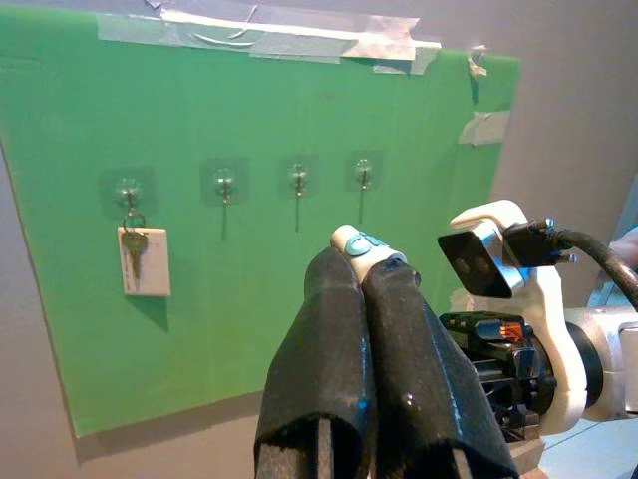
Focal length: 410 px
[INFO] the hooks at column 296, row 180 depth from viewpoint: 0.498 m
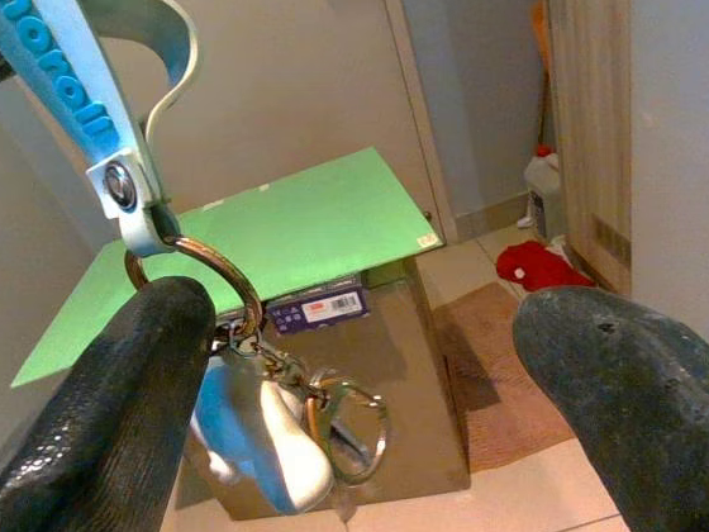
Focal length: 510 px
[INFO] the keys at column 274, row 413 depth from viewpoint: 0.110 m
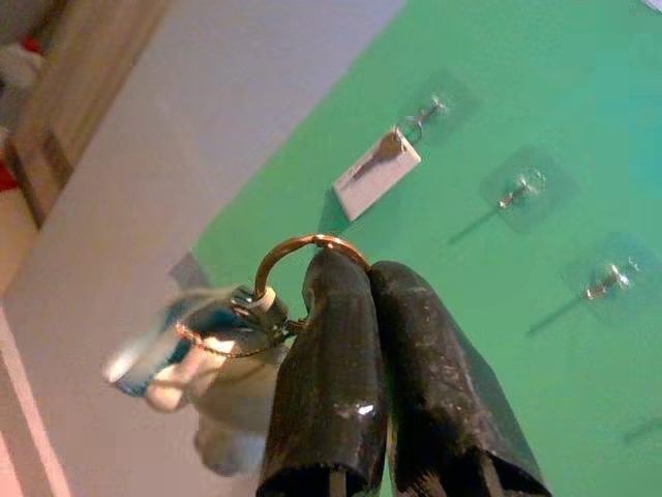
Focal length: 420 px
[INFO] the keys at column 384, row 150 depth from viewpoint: 0.365 m
